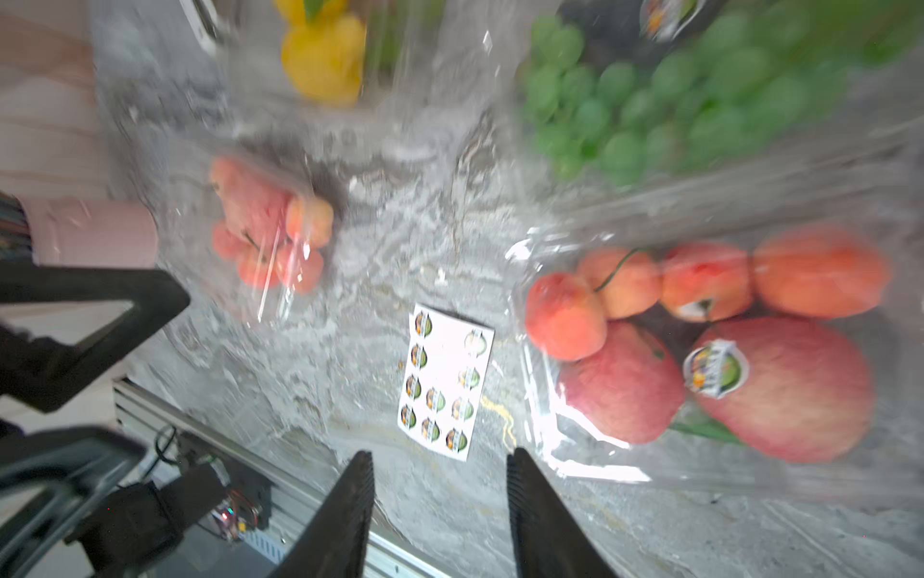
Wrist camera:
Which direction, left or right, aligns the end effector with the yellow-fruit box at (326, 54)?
Left
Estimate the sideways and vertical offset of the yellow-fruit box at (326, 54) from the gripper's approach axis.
Left: 8.7 cm, up: 12.3 cm
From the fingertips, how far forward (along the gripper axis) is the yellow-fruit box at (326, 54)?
21.7 cm
